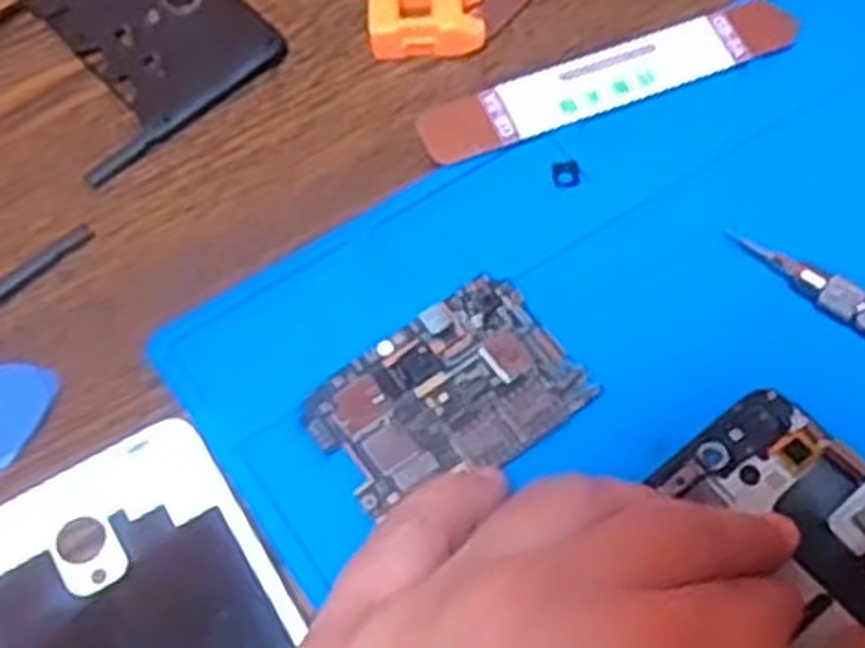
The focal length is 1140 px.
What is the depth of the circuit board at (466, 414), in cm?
29.5
